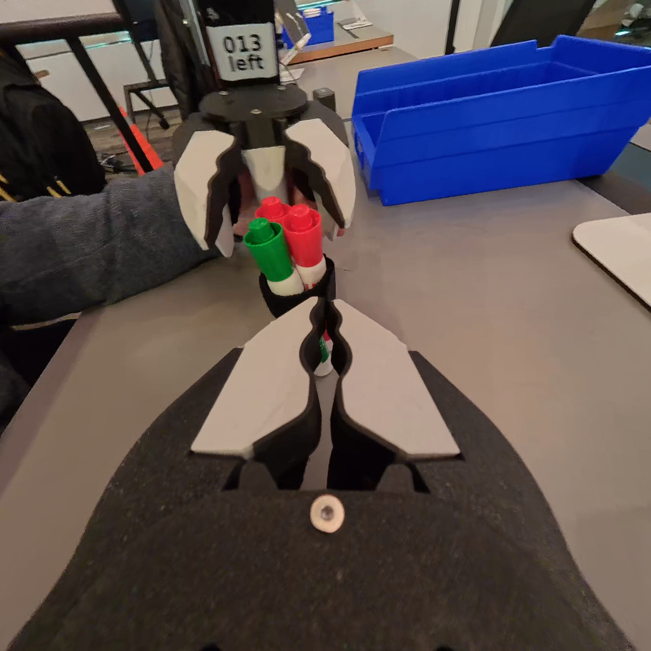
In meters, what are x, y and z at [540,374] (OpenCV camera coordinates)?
(0.146, 0.033, 0.185)

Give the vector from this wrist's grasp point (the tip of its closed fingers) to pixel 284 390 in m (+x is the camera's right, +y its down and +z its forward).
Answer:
(-0.012, 0.029, -0.065)

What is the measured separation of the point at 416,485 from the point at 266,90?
0.807ft

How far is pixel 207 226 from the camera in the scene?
129 mm

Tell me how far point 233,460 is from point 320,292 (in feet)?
0.32

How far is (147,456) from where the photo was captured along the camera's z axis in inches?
2.41

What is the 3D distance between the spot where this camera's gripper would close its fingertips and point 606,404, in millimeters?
184

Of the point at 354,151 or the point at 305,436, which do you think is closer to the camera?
the point at 305,436

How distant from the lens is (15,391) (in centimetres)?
22.8

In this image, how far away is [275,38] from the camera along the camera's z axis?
175mm

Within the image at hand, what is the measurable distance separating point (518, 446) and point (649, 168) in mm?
413

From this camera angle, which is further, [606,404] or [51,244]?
[51,244]

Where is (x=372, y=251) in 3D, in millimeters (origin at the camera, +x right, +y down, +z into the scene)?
(50, -79, 291)

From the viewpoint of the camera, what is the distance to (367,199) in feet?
1.19

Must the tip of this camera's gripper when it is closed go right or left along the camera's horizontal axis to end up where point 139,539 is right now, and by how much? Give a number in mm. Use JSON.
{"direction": "left", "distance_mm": 32}

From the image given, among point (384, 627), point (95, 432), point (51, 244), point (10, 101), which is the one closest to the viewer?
point (384, 627)

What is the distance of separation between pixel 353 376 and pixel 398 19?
209.57 inches

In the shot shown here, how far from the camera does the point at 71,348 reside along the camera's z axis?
0.25 m

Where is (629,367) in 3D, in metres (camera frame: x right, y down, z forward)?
(0.201, 0.028, 0.181)

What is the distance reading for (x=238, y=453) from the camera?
0.204 feet

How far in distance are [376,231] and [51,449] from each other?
1.119 feet

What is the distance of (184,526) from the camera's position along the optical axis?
4.7cm

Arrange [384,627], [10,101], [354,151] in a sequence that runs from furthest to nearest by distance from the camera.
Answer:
[10,101]
[354,151]
[384,627]

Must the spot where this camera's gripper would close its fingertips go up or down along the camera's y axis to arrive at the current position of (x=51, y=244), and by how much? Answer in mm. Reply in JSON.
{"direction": "up", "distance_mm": 61}

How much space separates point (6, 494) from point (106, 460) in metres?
0.06

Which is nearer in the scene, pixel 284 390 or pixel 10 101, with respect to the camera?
pixel 284 390

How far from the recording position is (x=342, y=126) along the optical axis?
17.1 cm
